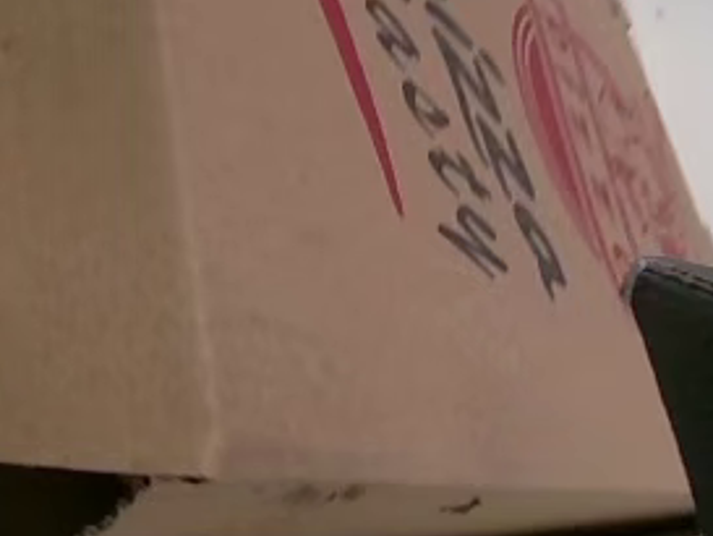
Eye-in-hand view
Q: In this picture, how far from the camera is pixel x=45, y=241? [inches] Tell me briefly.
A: The distance between the lens and pixel x=45, y=241 is 3.8 in.
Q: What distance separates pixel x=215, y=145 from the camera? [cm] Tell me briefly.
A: Pixel x=215, y=145 has a depth from the camera of 9.9 cm.
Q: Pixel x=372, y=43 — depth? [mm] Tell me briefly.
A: Pixel x=372, y=43 has a depth from the camera of 142 mm.
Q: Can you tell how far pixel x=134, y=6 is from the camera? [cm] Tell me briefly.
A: The range from the camera to pixel x=134, y=6 is 9.9 cm.
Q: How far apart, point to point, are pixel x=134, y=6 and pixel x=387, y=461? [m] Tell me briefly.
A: The real-world distance between pixel x=134, y=6 and pixel x=387, y=461 is approximately 0.052 m.
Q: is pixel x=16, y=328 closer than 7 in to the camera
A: Yes
